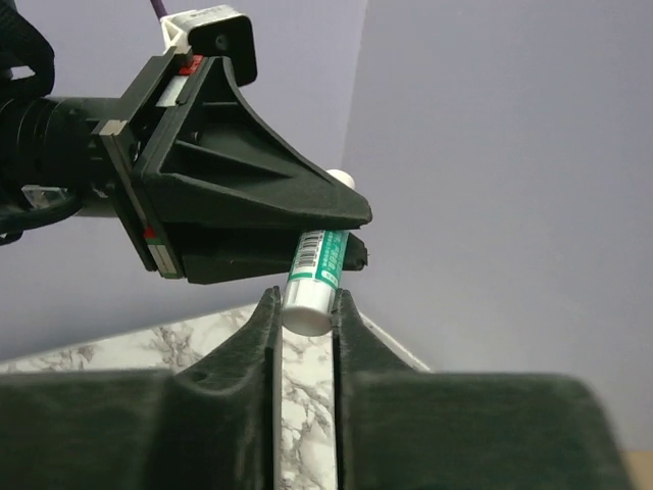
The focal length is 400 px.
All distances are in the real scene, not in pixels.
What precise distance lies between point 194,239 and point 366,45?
0.70m

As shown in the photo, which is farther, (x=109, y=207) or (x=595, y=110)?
(x=595, y=110)

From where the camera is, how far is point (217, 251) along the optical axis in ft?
0.56

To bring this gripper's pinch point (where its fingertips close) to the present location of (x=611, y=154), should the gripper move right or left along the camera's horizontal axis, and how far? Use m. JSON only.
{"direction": "right", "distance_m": 0.342}

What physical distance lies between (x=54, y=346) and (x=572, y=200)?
32.19 inches

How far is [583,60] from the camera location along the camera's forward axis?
478 mm

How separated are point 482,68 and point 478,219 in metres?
0.22

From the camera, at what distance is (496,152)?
0.58 meters

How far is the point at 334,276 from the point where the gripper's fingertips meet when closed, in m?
0.01

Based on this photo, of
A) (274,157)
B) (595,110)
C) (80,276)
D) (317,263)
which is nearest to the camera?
(317,263)

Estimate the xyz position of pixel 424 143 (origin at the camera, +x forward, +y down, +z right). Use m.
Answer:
(0.681, -0.178, 0.162)

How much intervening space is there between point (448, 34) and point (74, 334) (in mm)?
780

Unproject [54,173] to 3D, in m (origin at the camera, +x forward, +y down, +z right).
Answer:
(0.171, -0.032, -0.119)

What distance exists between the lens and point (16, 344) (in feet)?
2.04

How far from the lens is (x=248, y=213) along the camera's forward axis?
0.15 meters

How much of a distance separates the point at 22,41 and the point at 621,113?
555mm

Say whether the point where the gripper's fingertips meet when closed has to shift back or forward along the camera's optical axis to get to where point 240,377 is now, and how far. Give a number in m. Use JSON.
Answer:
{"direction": "back", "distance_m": 0.076}

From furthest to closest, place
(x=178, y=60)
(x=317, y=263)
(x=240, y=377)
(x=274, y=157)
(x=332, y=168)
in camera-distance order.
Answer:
(x=332, y=168) > (x=178, y=60) > (x=274, y=157) > (x=317, y=263) > (x=240, y=377)

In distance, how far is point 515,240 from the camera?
1.912ft

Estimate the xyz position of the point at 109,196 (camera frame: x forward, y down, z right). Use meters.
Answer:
(0.147, -0.019, -0.082)

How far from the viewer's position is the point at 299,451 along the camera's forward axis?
21.12 inches

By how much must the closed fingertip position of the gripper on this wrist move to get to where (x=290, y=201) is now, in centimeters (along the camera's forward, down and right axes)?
(0.7, -3.7, -1.0)

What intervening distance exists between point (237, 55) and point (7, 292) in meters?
0.57

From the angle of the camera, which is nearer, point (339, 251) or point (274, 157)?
point (339, 251)

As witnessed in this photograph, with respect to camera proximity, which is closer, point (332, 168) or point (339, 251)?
point (339, 251)

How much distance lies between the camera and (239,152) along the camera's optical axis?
17.3 centimetres

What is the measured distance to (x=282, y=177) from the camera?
0.16m
